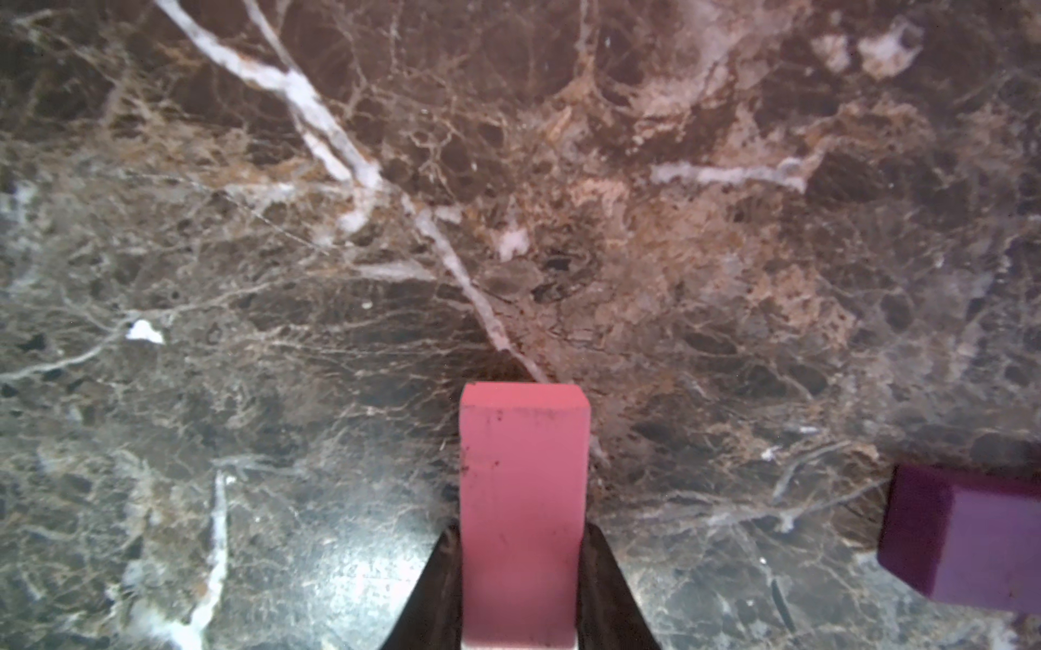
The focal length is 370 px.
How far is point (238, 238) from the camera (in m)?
0.097
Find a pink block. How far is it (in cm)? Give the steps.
Position in the image: (522, 423)
Endpoints: (461, 514), (584, 515)
Span in the image = sqrt((584 - 461)**2 + (515 - 514)**2) = 123 px
Real span ~ 2.9 cm
Distance from the camera = focal length * real span / span in the image = 370 * 2.9 / 123 = 8.7 cm
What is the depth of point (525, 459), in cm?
8.3
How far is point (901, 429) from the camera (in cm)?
10.5
